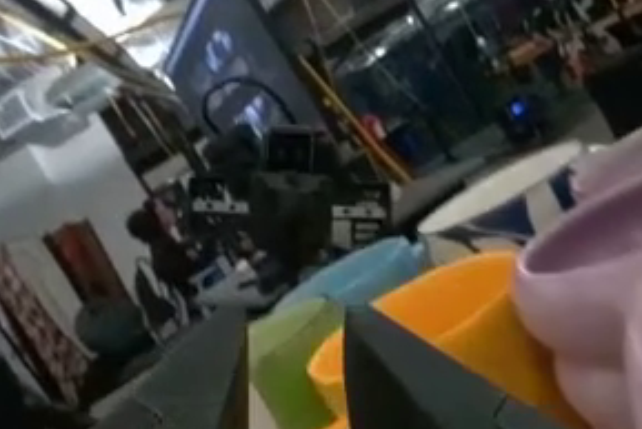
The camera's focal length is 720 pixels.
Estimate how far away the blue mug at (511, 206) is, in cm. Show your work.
True size ≈ 6.5 cm
Opposite edges: (430, 245), (570, 179)
Size in the image = √((570 − 430)² + (245 − 179)²) = 155 px
Distance = focal length × true size ÷ size in the image = 720 × 6.5 ÷ 155 = 30.2 cm
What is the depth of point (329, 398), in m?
0.256
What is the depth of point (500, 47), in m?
5.234
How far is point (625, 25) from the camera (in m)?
4.850
